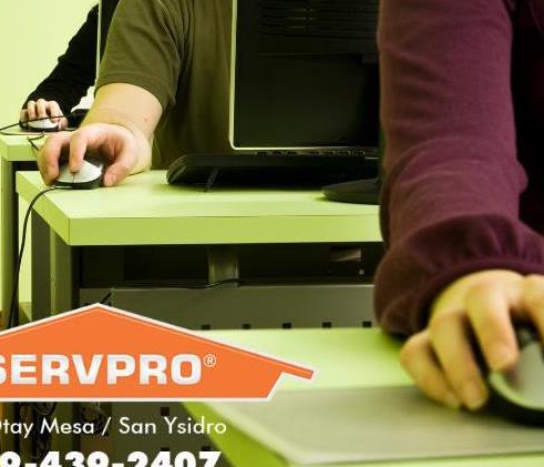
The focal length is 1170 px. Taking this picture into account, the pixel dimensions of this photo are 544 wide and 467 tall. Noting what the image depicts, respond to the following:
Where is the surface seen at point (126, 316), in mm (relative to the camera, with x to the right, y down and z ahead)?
(-92, 53, 743)

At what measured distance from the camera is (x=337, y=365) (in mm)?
623

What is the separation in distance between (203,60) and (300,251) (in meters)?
0.60

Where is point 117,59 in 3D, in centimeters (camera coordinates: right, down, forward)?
(-24, -27, 179)

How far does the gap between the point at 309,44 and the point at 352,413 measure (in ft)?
3.27

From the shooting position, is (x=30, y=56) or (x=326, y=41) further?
(x=30, y=56)

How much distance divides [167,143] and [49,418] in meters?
0.51

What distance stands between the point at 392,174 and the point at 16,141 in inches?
71.5

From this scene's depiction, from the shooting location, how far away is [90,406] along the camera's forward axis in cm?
170

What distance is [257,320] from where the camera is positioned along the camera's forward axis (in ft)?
4.45

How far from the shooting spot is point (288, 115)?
1.50 m

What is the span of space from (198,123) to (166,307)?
27.3 inches

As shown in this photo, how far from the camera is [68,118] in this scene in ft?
9.64

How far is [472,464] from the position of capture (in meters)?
0.47

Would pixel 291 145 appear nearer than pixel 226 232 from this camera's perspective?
No

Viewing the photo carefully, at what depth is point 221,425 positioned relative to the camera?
0.54 m

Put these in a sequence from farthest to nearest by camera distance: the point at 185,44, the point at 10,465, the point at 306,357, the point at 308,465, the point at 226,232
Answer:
the point at 10,465 > the point at 185,44 > the point at 226,232 > the point at 306,357 > the point at 308,465

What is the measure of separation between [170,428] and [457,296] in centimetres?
86

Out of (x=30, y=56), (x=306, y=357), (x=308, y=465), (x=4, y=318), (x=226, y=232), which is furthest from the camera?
(x=30, y=56)

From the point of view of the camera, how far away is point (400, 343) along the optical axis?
0.67m

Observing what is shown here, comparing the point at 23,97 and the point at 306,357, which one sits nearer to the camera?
the point at 306,357

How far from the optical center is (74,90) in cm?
334

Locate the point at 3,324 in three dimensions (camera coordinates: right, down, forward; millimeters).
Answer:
(-651, 221, 2840)
